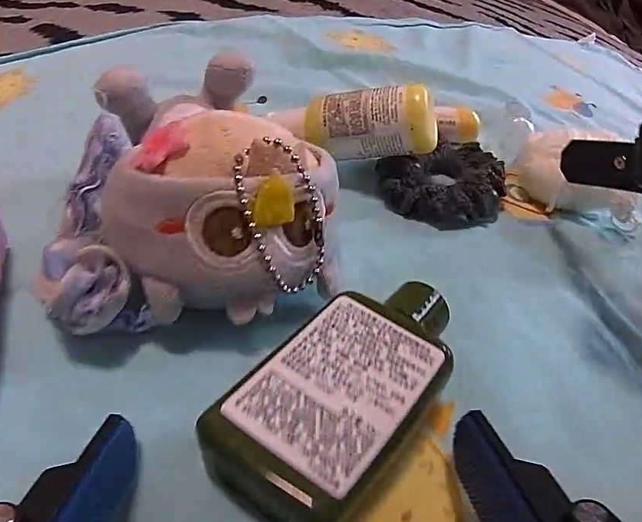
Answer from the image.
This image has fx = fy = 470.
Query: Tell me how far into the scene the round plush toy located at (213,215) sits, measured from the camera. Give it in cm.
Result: 12.4
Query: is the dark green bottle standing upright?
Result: no, it's lying on its side.
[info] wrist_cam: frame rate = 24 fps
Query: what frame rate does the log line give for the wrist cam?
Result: the log gives a frame rate of 24 fps.
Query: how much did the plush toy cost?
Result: can't tell from the photo
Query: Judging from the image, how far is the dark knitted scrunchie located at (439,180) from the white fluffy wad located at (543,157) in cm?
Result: 5.5
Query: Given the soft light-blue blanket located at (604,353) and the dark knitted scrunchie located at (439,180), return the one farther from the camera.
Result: dark knitted scrunchie
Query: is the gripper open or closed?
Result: it's open
